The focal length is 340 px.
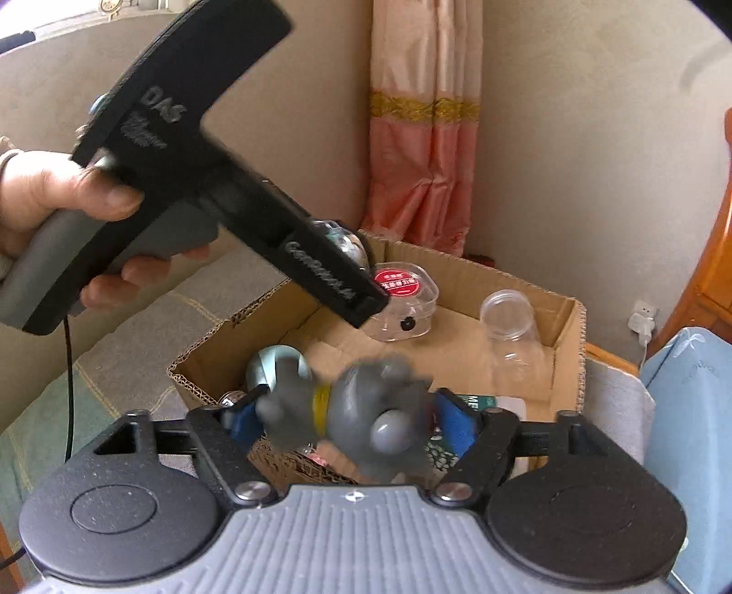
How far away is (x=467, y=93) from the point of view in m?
0.572

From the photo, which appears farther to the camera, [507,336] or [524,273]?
[524,273]

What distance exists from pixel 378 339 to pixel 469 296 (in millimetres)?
104

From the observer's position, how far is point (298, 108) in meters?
0.513

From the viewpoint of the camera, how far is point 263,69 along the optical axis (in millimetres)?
409

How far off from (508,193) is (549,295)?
2.285ft

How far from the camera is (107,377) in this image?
27.4cm

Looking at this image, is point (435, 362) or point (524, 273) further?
point (524, 273)

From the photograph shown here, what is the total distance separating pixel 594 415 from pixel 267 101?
599mm

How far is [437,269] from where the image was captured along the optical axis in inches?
13.13

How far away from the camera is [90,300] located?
12.3 centimetres

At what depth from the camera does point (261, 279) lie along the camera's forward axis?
0.400m

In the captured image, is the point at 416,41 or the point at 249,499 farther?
the point at 416,41

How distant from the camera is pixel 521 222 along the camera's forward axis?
0.873 metres

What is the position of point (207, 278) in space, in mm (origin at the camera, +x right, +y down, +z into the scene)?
(-184, -44, 398)

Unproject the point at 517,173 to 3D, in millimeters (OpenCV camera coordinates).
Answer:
(447, -383, 803)
